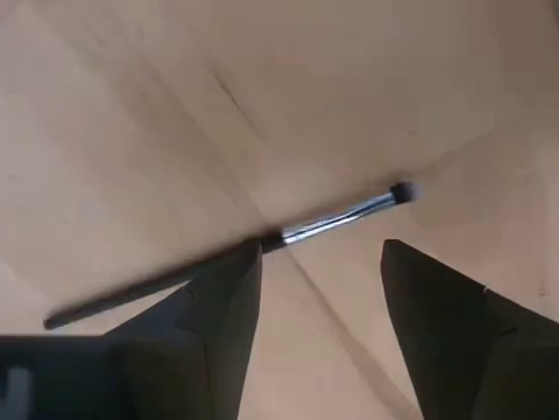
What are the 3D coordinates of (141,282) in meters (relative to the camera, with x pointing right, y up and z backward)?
(-0.054, -0.028, -0.148)

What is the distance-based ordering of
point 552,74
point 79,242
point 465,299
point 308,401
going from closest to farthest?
point 465,299 < point 552,74 < point 79,242 < point 308,401

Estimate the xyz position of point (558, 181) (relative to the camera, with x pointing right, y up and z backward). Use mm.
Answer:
(100, 10, -130)

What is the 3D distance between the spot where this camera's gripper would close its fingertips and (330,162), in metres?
0.04

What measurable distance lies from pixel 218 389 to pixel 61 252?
0.10m

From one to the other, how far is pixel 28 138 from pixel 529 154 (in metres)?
0.17

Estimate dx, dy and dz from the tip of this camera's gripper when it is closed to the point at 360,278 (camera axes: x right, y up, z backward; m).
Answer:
(0.018, -0.008, -0.041)

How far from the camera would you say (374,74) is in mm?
113

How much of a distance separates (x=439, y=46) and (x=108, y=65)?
0.319 feet

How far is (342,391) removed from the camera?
0.594 ft

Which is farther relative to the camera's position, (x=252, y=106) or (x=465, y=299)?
(x=252, y=106)

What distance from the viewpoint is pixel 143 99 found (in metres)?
0.12

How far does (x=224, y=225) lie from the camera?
13.7 cm

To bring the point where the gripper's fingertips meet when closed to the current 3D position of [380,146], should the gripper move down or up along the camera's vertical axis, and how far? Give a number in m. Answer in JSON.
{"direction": "up", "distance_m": 0.040}

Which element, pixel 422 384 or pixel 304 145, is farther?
pixel 304 145

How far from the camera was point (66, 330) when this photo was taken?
0.16 metres

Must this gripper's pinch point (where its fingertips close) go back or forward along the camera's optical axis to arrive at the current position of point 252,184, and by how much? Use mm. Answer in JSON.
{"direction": "forward", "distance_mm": 21}

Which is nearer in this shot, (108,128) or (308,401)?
(108,128)

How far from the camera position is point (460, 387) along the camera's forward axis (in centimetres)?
6.6

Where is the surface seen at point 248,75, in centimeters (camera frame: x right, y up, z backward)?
(-0.9, 4.0, -11.3)

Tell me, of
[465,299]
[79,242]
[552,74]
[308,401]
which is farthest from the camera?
[308,401]

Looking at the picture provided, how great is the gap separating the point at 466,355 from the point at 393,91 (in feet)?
0.27

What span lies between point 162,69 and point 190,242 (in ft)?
0.20

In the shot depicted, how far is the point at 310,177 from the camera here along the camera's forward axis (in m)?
0.13

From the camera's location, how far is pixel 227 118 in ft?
0.39

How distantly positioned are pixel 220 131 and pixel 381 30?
56 millimetres

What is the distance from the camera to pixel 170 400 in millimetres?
47
